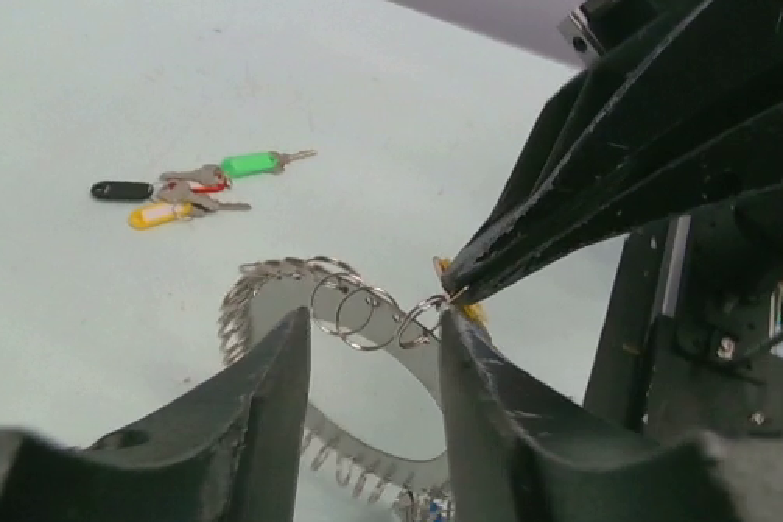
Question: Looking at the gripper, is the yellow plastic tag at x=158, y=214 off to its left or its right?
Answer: left

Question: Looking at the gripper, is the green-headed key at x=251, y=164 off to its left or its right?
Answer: left

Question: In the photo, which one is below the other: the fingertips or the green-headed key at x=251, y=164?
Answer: the fingertips

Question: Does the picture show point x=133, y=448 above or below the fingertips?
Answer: below

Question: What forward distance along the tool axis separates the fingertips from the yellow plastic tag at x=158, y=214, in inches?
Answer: 9.7 in

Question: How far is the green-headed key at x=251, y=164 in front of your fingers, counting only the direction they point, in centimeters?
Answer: 30.8 cm

